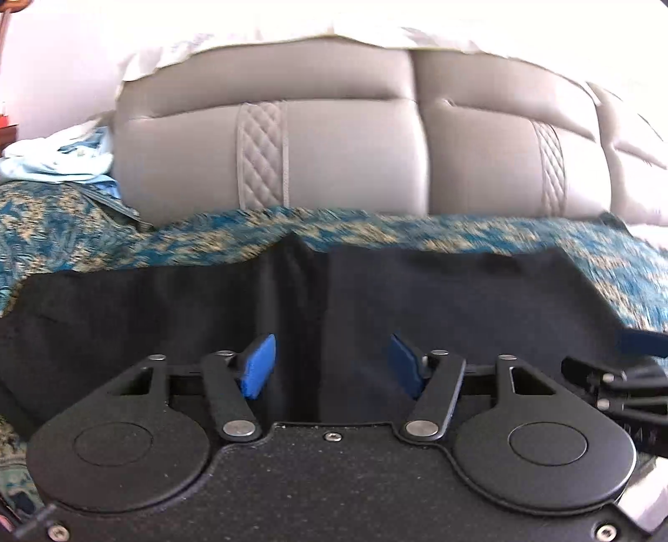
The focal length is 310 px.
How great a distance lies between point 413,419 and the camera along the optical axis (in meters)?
0.06

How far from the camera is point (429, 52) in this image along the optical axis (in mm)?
562

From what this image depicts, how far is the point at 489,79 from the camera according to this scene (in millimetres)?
563

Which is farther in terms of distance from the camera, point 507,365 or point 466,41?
point 466,41

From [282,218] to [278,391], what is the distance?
38.1cm

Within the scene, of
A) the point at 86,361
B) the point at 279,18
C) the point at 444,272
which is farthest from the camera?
the point at 279,18

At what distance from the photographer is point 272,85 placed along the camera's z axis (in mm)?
536

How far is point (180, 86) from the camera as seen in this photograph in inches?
20.16

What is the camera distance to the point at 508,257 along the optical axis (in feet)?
0.99

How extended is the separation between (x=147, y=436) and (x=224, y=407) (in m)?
0.02

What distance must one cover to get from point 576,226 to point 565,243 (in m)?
0.19

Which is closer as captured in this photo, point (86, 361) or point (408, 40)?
point (86, 361)

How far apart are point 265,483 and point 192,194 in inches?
22.19

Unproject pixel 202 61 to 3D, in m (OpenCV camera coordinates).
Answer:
(-0.267, -0.411, 0.501)

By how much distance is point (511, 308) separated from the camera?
0.25 metres

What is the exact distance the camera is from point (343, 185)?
551mm

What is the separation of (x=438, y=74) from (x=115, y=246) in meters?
0.73

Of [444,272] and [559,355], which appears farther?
[444,272]

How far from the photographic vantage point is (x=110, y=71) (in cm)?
64.4

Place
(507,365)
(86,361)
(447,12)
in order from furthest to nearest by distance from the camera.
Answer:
(447,12) → (86,361) → (507,365)

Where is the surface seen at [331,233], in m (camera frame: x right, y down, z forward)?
(-0.001, -0.038, 0.416)

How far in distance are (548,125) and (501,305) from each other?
642 millimetres

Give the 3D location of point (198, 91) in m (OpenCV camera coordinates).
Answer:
(-0.271, -0.347, 0.520)
